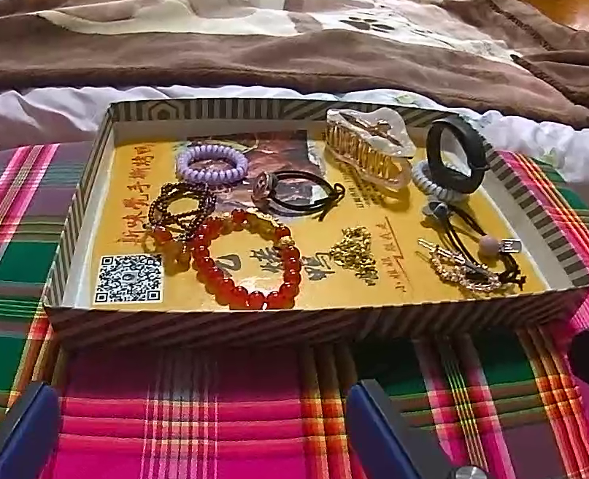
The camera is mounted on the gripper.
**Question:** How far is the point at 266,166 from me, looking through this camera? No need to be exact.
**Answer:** 14 in

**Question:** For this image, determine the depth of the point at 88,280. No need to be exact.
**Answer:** 9 in

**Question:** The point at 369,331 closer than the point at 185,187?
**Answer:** yep

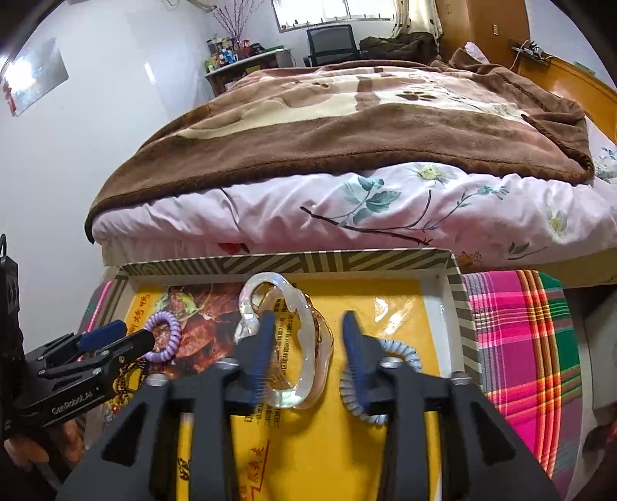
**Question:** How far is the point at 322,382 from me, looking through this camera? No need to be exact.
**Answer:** 5 in

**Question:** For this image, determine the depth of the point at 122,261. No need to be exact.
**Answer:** 21 in

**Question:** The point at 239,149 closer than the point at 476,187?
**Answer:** nope

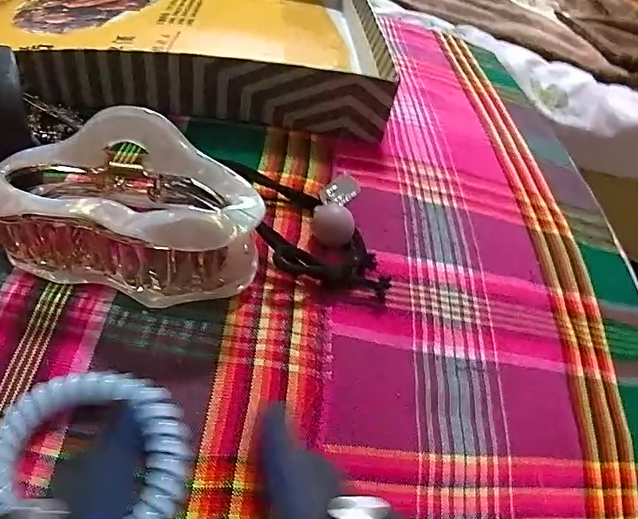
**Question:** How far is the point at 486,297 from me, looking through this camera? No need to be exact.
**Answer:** 7 in

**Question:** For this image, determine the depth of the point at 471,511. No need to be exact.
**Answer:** 5 in

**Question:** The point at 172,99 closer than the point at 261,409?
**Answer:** nope

